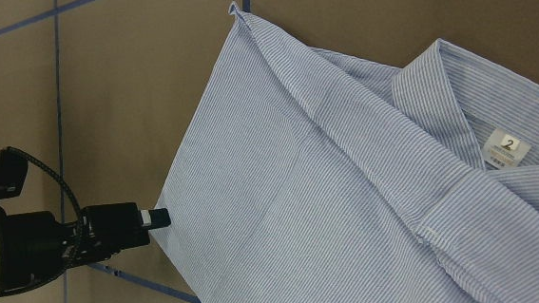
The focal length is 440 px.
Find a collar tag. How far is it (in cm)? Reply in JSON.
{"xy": [504, 150], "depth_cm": 31.2}
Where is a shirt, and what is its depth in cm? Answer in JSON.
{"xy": [345, 234], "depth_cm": 38.3}
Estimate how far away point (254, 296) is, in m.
0.446
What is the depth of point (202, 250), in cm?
49.2
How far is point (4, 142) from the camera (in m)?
0.855
